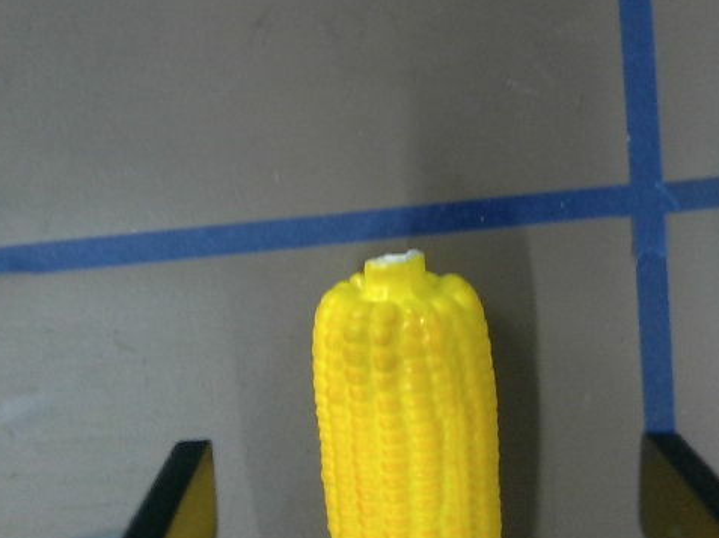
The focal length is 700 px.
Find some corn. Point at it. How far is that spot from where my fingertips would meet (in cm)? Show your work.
Where the fingertips would meet: pixel (423, 453), depth ≈ 16.0 cm
Corn: pixel (406, 403), depth ≈ 17.9 cm
Ahead = object depth - fingertip depth = 17.9 - 16.0 = 1.9 cm
Right of the fingertips ≈ -0.3 cm
Down from the fingertips ≈ -0.6 cm
Total distance = √(ahead² + right² + down²) = √(1.9² + (-0.3)² + (-0.6)²) = 2.0 cm
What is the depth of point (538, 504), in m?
0.229
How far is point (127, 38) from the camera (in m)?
0.213
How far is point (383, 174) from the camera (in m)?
0.217
